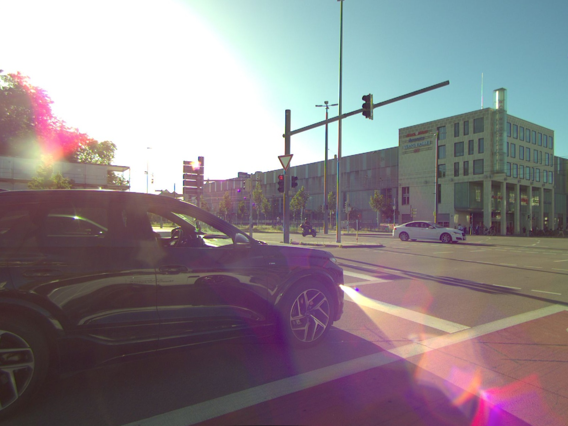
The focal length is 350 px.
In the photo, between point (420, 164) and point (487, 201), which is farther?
point (420, 164)

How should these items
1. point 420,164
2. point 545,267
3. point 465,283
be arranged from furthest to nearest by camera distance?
point 420,164
point 545,267
point 465,283

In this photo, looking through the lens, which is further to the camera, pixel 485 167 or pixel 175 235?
pixel 485 167

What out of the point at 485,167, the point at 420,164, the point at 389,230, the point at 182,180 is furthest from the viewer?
the point at 420,164

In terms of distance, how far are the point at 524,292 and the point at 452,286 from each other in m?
1.31

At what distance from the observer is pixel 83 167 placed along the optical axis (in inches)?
1716

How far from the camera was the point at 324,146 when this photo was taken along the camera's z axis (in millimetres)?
41009

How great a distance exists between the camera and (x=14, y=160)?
1555 inches

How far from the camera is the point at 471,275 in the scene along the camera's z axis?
29.8ft

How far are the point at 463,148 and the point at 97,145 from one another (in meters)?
68.4

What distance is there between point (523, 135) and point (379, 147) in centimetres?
2663

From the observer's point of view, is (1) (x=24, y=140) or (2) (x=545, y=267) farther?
(1) (x=24, y=140)

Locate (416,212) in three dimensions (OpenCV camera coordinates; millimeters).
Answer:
(26533, -30, 71500)

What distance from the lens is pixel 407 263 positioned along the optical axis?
36.4 ft

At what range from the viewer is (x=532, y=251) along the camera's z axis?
1666 centimetres

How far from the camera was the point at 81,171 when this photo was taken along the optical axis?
43213 millimetres

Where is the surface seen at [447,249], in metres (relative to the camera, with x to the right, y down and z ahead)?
(7.74, 1.64, 16.97)

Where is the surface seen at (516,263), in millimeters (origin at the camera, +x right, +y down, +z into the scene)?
(7591, 1596, 11767)

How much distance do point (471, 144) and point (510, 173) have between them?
10209 millimetres

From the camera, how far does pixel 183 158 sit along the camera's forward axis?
106 ft

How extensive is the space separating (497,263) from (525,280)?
3441 millimetres

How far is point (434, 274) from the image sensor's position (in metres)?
9.12

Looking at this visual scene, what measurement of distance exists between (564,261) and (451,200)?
188 ft
